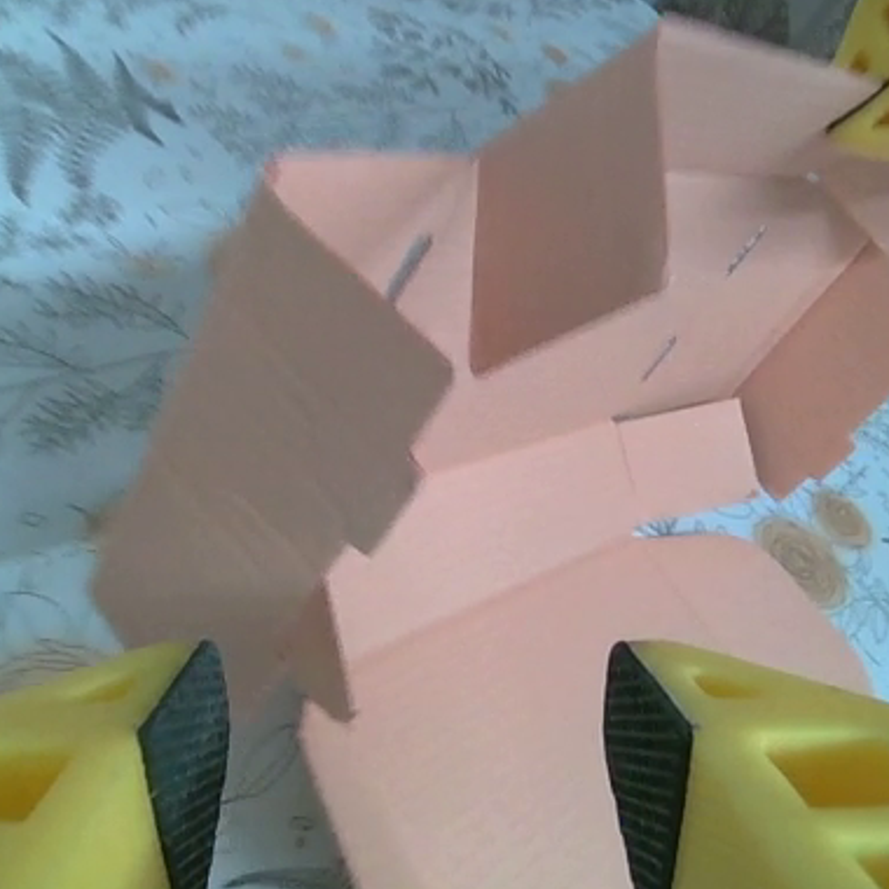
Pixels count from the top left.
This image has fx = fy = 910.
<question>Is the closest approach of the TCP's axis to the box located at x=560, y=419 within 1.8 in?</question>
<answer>No</answer>
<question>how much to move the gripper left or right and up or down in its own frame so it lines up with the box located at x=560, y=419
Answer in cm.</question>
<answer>Go 4.4 cm to the right and 6.4 cm down.</answer>
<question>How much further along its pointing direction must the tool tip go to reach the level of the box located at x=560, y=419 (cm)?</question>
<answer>I'd say 16.3 cm.</answer>
